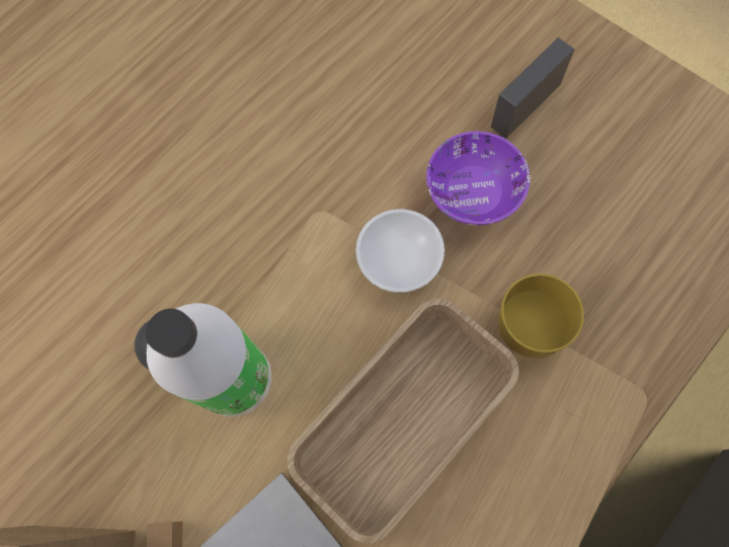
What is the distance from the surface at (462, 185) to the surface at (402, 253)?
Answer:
~0.09 m
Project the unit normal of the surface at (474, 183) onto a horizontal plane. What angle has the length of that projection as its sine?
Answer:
~0°
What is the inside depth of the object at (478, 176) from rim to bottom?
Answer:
~0.03 m
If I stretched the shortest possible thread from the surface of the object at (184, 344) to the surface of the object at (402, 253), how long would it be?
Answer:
~0.11 m
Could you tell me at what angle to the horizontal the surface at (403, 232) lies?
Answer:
~29°
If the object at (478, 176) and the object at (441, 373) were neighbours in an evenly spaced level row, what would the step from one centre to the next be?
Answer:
~0.23 m
